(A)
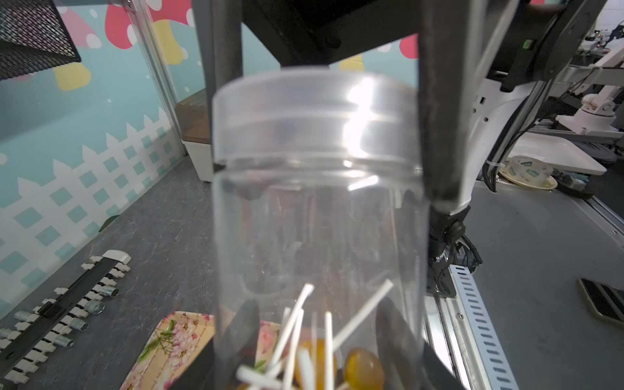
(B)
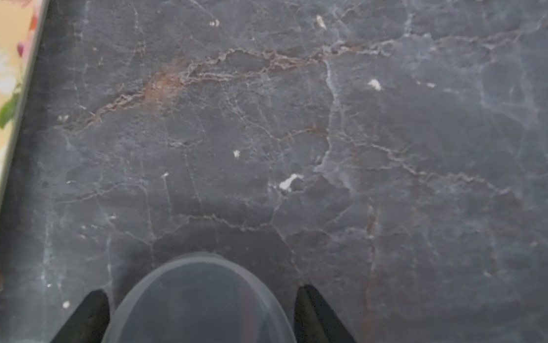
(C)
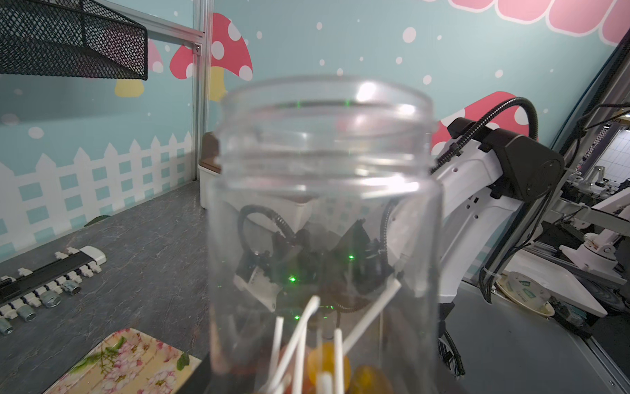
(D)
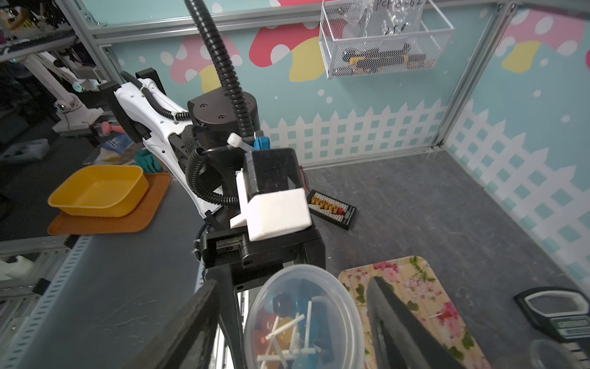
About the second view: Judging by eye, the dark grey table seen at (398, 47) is 13.3 cm from the camera.
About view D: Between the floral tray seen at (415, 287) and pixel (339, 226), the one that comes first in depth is the floral tray seen at (415, 287).
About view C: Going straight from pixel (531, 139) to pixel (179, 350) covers 55.0 cm.
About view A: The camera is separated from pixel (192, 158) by 60.8 cm.
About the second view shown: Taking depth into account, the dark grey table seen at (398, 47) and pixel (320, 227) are 7.0 cm apart.
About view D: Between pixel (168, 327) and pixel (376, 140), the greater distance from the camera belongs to pixel (376, 140).
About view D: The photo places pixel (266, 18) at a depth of 48.8 cm.
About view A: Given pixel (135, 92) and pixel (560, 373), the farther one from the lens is pixel (135, 92).
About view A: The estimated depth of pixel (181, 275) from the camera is 43.5 cm.
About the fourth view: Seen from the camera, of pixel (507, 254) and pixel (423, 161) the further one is pixel (423, 161).
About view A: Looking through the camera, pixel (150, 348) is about 33.4 cm away.
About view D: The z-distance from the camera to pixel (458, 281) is 46.0 cm.
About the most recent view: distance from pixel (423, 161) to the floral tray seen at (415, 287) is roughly 42.5 cm
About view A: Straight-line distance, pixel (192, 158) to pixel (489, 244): 78.0 cm.
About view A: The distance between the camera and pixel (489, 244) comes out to 50.6 cm.
